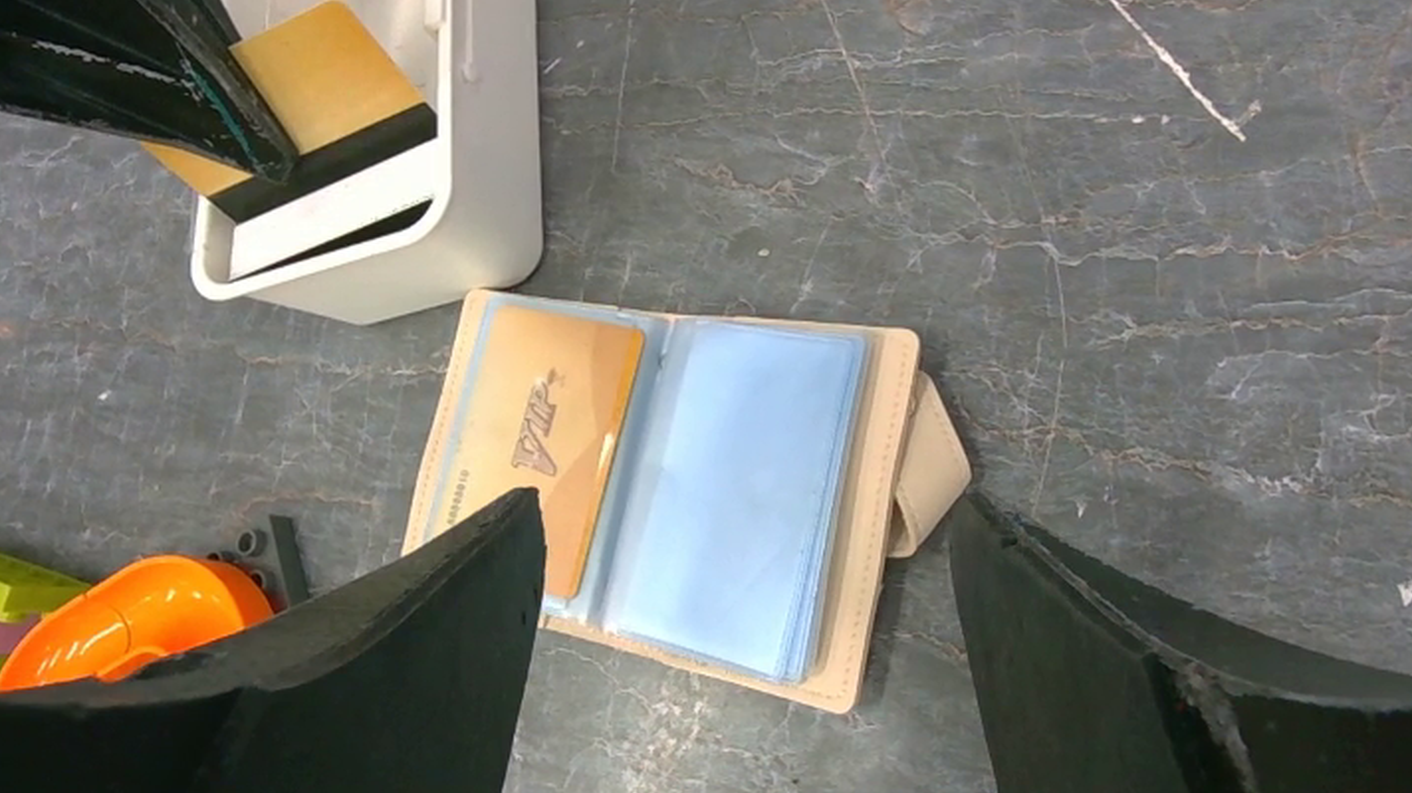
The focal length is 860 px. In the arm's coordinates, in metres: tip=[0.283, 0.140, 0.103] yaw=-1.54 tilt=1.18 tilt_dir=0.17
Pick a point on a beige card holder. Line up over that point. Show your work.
Beige card holder: pixel (909, 464)
Where the gripper would land: (851, 551)
Offset right in the picture ≈ 0.016 m
Offset up in the picture ≈ 0.023 m
Picture right, in the arm's axes = (cos(yaw), sin(yaw)) = (cos(-1.54), sin(-1.54)) = (0.031, -1.000)
Picture up, in the arm's axes = (-sin(yaw), cos(yaw)) = (1.000, 0.031)
Move = offset right · picture right + offset up · picture up = 0.016 · (0.031, -1.000) + 0.023 · (1.000, 0.031) = (0.023, -0.015) m
Target = tip + move = (0.283, 0.140) + (0.023, -0.015) = (0.306, 0.125) m
Length of the move = √(0.023² + (-0.015)²) = 0.027 m
Lined up to begin with (within 0.02 m)? 0.027 ≥ 0.02, so no
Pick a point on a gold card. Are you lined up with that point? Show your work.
Gold card: pixel (558, 359)
Where the gripper would land: (851, 551)
Offset right in the picture ≈ -0.093 m
Offset up in the picture ≈ 0.064 m
Picture right, in the arm's axes = (cos(yaw), sin(yaw)) = (cos(-1.54), sin(-1.54)) = (0.031, -1.000)
Picture up, in the arm's axes = (-sin(yaw), cos(yaw)) = (1.000, 0.031)
Move = offset right · picture right + offset up · picture up = -0.093 · (0.031, -1.000) + 0.064 · (1.000, 0.031) = (0.061, 0.095) m
Target = tip + move = (0.283, 0.140) + (0.061, 0.095) = (0.344, 0.235) m
Length of the move = √(0.061² + 0.095²) = 0.113 m
Lined up (within 0.02 m)? 0.113 ≥ 0.02, so no
